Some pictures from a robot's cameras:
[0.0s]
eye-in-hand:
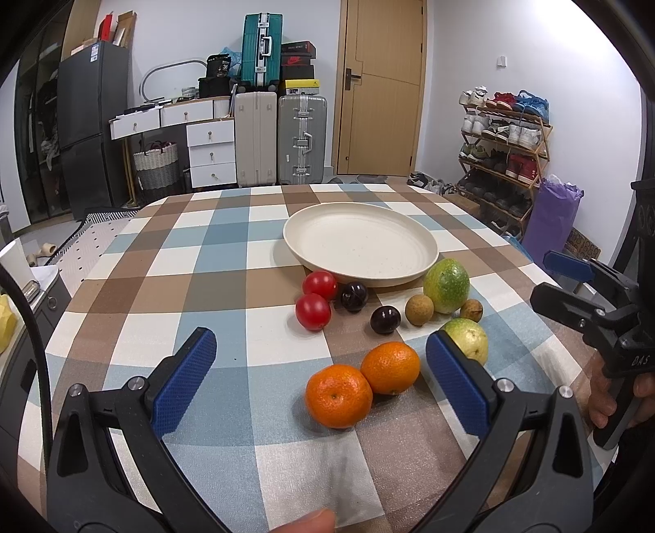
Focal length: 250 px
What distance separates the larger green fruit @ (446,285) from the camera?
23.5 centimeters.
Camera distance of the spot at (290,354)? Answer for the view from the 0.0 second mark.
21.2 centimeters.
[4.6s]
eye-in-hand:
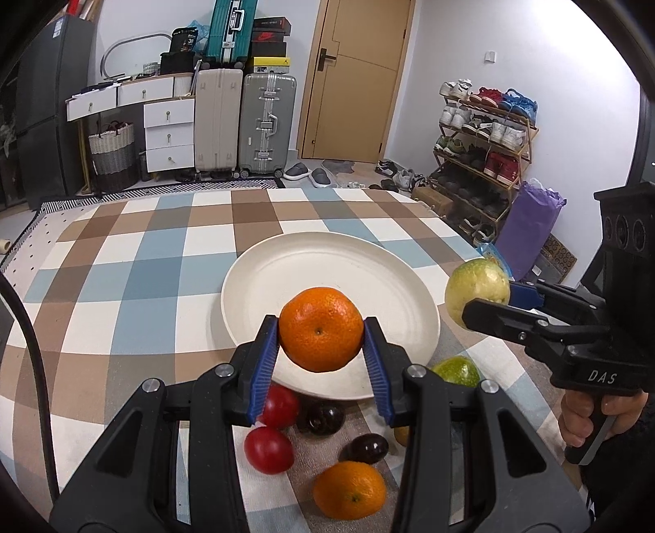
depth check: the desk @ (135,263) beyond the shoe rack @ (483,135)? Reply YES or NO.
NO.
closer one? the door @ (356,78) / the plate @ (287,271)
The plate.
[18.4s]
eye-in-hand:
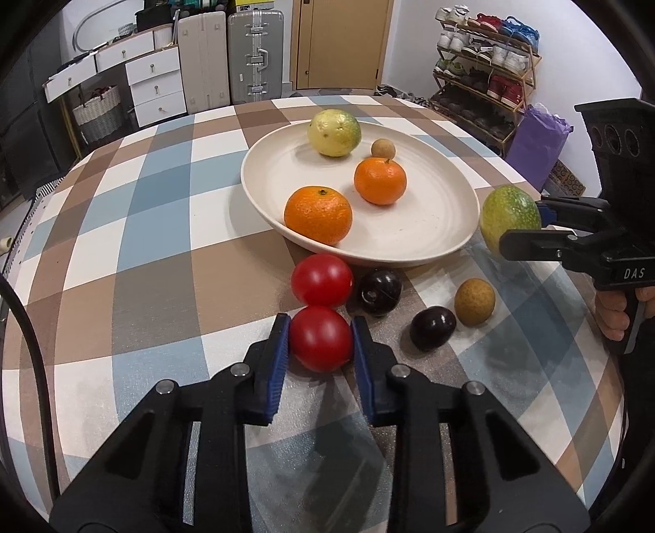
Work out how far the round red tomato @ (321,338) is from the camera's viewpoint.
10.9 centimeters.
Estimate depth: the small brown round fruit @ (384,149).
25.2 centimeters.
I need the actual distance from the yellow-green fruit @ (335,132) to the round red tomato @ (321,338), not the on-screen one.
20.3 centimeters.
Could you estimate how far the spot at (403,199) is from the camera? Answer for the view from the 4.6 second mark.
58.7 centimeters.
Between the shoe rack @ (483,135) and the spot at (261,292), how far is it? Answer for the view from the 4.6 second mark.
173.9 centimeters.
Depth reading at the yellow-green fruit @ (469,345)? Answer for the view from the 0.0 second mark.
16.0 centimeters.
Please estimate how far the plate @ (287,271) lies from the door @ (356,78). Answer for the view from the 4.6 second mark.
252.3 centimeters.
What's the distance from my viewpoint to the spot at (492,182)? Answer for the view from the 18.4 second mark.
29.9 centimeters.
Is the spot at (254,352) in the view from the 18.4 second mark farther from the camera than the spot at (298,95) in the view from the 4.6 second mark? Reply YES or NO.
NO.
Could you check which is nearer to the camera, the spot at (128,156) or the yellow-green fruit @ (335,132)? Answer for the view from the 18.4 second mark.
The yellow-green fruit @ (335,132).
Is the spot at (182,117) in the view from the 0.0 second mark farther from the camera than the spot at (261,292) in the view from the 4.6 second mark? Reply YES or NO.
YES.
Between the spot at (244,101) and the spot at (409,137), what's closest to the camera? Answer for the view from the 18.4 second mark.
The spot at (409,137).
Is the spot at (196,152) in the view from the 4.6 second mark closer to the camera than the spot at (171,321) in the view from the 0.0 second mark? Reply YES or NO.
NO.
